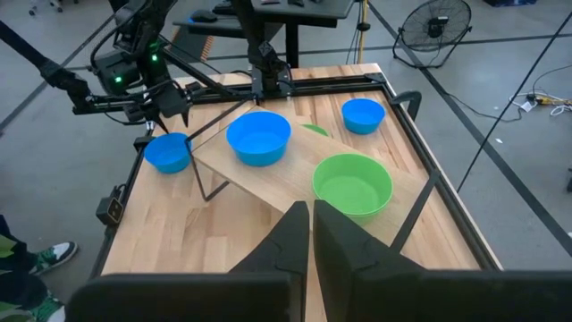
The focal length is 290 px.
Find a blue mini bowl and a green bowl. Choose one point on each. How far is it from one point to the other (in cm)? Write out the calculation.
Blue mini bowl: pixel (167, 156), depth ≈ 75.1 cm
Green bowl: pixel (352, 182), depth ≈ 47.6 cm
Difference across the image ≈ 41.7 cm
Depth difference = 75.1 - 47.6 = 27.5 cm
Straight-line distance = sqrt(difference across the image^2 + depth difference^2) = sqrt(41.7^2 + 27.5^2) = 50.0 cm
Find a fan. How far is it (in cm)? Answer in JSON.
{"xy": [435, 28], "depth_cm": 255.8}
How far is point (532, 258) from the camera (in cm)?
139.5
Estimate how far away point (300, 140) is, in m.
0.59
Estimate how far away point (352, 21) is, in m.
3.61
